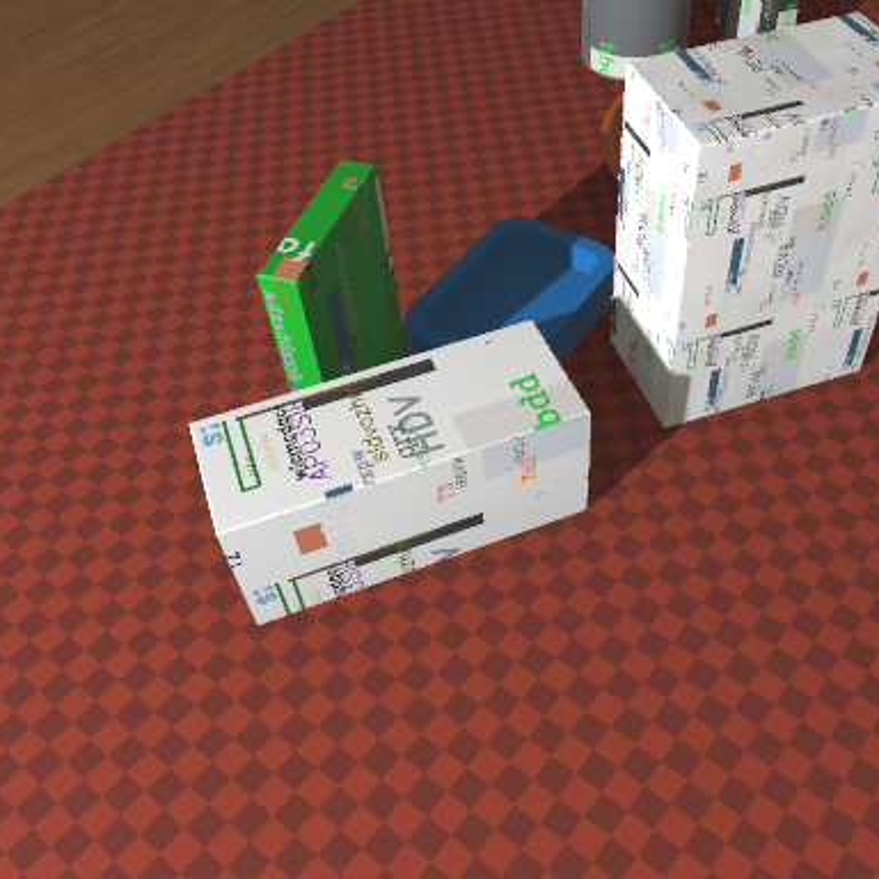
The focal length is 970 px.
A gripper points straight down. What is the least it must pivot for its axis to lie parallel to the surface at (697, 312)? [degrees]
0 deg

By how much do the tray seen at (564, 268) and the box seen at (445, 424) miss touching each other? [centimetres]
1.3 centimeters

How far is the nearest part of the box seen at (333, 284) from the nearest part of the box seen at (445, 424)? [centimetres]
0.7 centimeters

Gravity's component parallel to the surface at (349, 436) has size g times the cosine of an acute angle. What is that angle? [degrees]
90 deg

